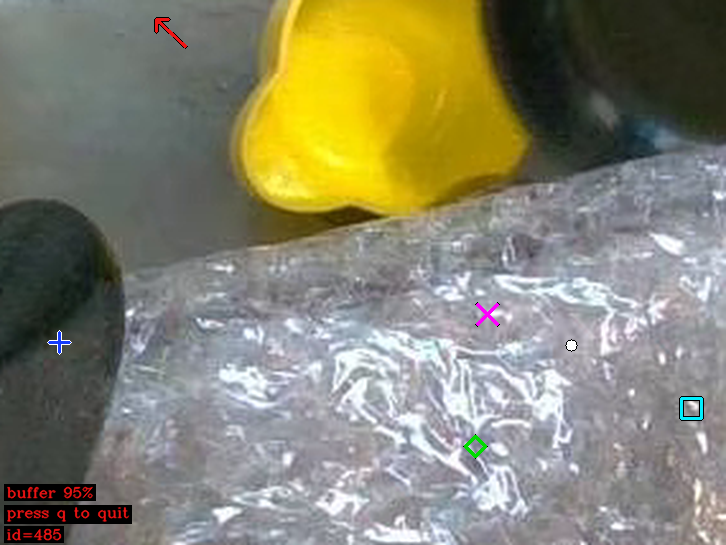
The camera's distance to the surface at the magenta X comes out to 12.0 cm.
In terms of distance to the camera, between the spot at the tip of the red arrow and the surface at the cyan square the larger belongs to the spot at the tip of the red arrow.
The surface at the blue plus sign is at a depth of 8.3 cm.
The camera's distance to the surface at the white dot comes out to 12.0 cm.
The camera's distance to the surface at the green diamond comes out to 11.0 cm.
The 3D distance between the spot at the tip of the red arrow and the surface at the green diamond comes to 34.6 cm.
